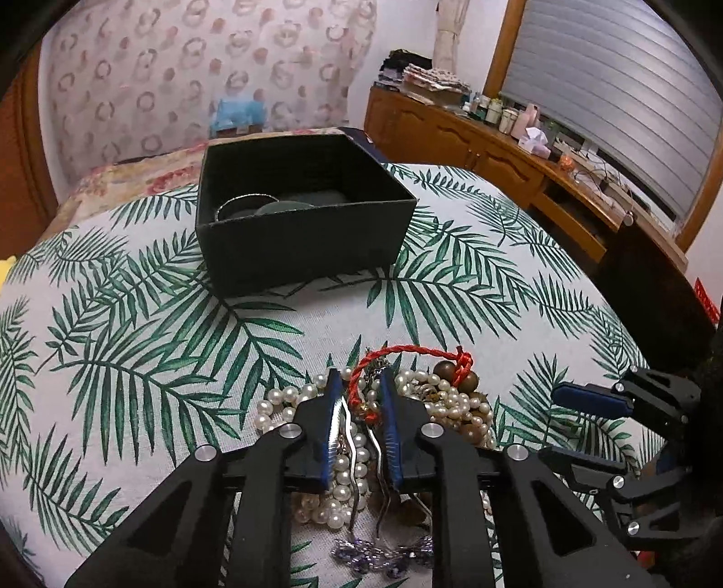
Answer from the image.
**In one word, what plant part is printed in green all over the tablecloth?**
Leaves

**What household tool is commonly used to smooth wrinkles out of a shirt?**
An iron

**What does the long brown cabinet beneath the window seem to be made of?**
Wood

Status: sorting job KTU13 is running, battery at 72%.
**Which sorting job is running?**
KTU13

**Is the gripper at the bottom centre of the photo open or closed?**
It is open, with a gap between its two jaws.

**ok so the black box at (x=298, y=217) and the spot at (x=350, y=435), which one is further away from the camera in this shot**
black box

